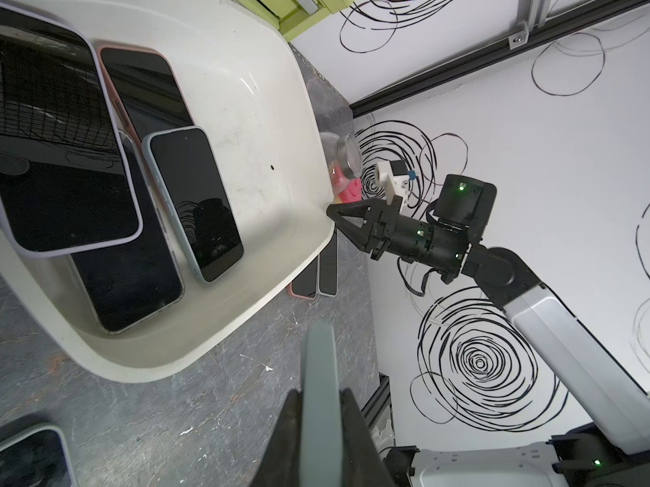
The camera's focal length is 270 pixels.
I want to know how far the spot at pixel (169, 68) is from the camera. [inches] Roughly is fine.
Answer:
The spot at pixel (169, 68) sits about 11 in away.
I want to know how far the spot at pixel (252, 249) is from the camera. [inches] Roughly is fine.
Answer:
The spot at pixel (252, 249) sits about 14 in away.
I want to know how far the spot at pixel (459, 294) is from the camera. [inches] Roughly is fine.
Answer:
The spot at pixel (459, 294) sits about 27 in away.
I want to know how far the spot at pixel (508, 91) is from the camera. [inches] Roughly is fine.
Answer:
The spot at pixel (508, 91) sits about 25 in away.
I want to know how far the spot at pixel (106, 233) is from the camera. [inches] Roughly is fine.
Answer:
The spot at pixel (106, 233) sits about 8 in away.
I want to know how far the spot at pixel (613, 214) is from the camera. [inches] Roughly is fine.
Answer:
The spot at pixel (613, 214) sits about 21 in away.
